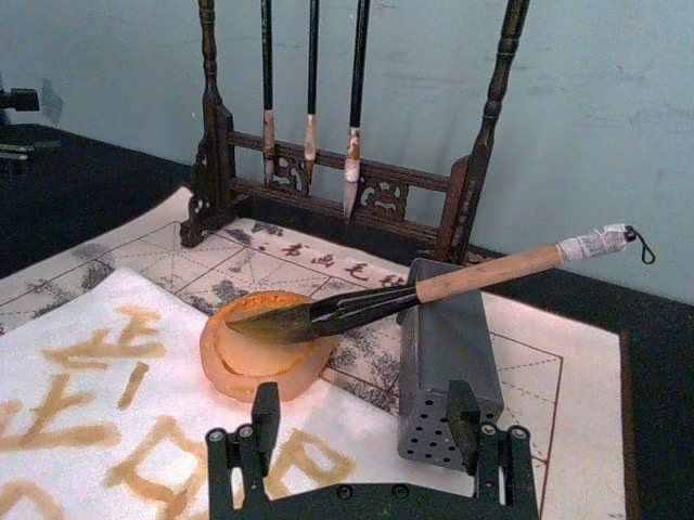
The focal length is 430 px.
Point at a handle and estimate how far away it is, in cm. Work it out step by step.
Location: (611, 238)
Endpoints: (417, 296), (627, 234)
Apparent size = √((627 − 417)² + (296 − 234)²) = 219 px
Actual size ≈ 11.3 cm
Distance = focal length × actual size ÷ apparent size = 430 × 11.3 ÷ 219 = 22.2 cm
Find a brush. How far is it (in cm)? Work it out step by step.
Location: (341, 313)
Endpoints: (249, 336), (640, 237)
Apparent size = √((640 − 249)² + (336 − 237)²) = 403 px
Actual size ≈ 24.1 cm
Distance = focal length × actual size ÷ apparent size = 430 × 24.1 ÷ 403 = 25.7 cm
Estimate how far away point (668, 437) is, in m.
0.266
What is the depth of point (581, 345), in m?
0.334
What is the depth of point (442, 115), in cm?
43.2
